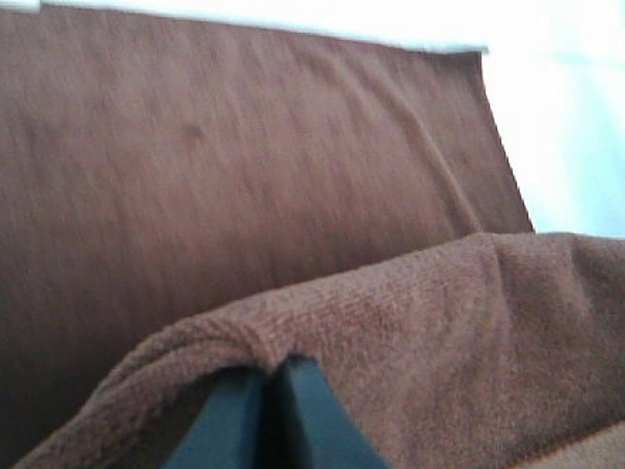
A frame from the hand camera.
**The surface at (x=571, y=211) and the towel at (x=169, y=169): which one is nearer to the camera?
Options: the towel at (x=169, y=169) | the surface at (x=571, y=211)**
the towel at (x=169, y=169)

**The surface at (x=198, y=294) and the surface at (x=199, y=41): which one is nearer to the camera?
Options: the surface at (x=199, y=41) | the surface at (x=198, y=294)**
the surface at (x=198, y=294)

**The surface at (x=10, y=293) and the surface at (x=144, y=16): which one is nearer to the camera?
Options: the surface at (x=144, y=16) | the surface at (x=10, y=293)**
the surface at (x=10, y=293)

